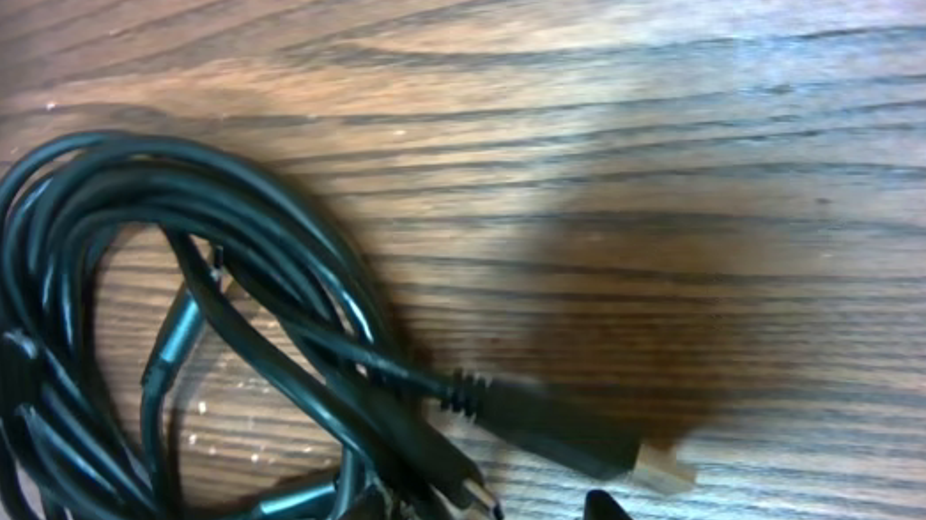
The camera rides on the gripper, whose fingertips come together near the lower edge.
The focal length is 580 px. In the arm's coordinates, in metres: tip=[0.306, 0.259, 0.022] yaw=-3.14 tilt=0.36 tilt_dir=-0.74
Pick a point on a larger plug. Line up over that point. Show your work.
Larger plug: pixel (579, 446)
Spot straight below the gripper: (534, 453)
Error right in the picture ≈ 0.010 m
Error up in the picture ≈ 0.003 m
Picture right, in the arm's axes = (cos(yaw), sin(yaw)) = (cos(-3.14), sin(-3.14)) = (-1.000, -0.002)
Picture up, in the arm's axes = (-sin(yaw), cos(yaw)) = (0.002, -1.000)
Move = error right · picture right + error up · picture up = 0.010 · (-1.000, -0.002) + 0.003 · (0.002, -1.000) = (-0.010, -0.003) m
Goal = tip + move = (0.306, 0.259) + (-0.010, -0.003) = (0.296, 0.256) m
Length of the move = √((-0.010)² + (-0.003)²) = 0.010 m
Lined up before moving (within 0.02 m)? 0.010 < 0.02, so yes
